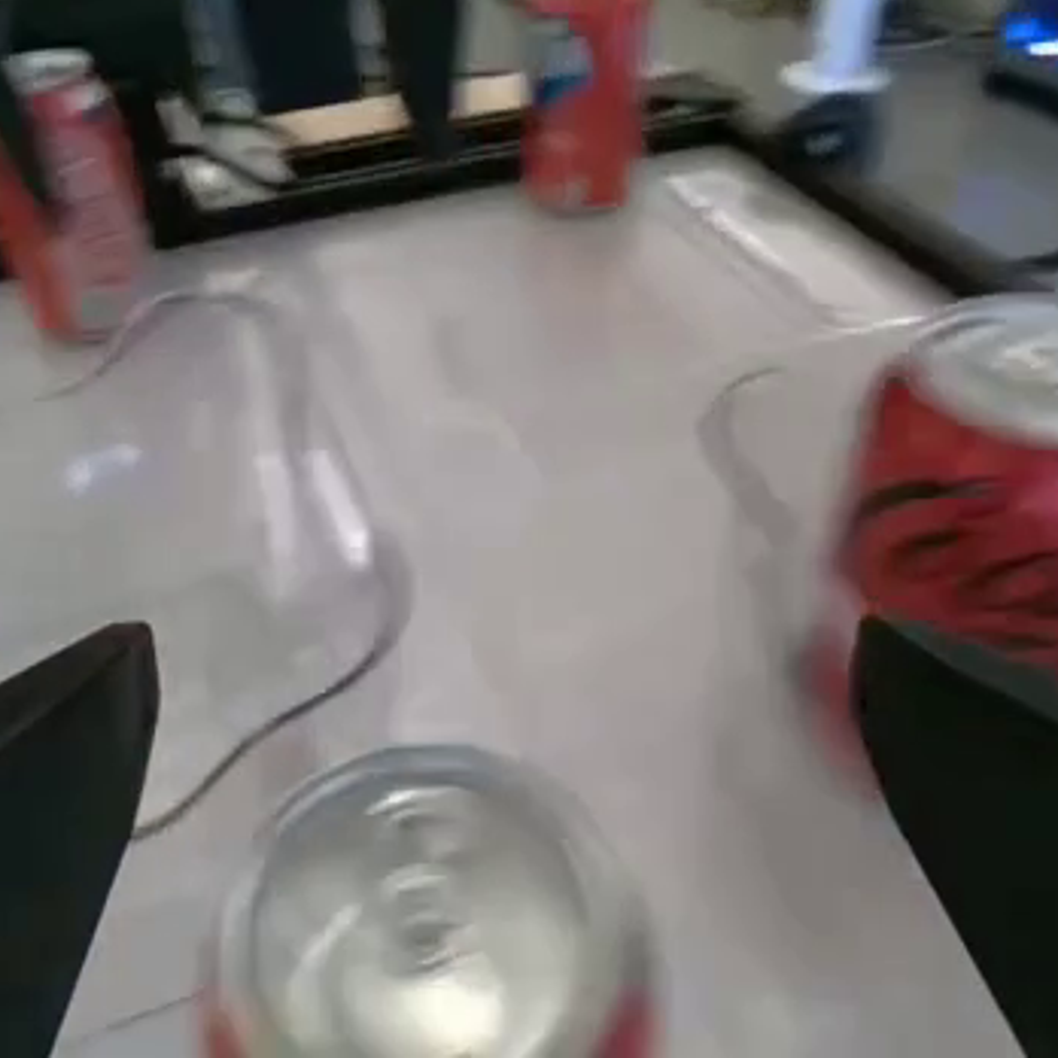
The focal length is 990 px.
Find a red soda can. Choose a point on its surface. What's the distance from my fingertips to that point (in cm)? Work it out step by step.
Where the fingertips would meet: at (513, 673), depth: about 10.9 cm
Red soda can: at (576, 114), depth: about 52.8 cm
Ahead = object depth - fingertip depth = 52.8 - 10.9 = 41.9 cm
Right of the fingertips: about 7.5 cm
Down from the fingertips: about -22.8 cm
Straight-line distance = sqrt(ahead^2 + right^2 + down^2) = sqrt(41.9^2 + 7.5^2 + (-22.8)^2) = 48.3 cm
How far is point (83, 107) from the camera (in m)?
0.441
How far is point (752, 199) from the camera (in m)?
0.581
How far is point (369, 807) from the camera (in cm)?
15.0
